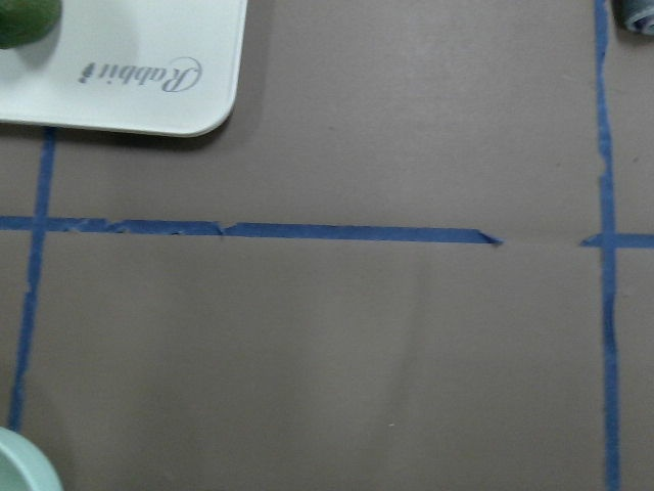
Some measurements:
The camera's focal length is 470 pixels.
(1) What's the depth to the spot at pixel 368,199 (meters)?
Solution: Around 0.333 m.
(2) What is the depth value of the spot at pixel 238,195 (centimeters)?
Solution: About 33.5 cm.
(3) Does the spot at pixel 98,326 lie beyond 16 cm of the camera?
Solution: Yep.
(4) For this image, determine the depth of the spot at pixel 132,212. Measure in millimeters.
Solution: 335 mm from the camera.
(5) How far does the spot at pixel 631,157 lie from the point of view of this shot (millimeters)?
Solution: The spot at pixel 631,157 sits about 334 mm away.
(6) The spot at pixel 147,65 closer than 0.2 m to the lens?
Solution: Nope.
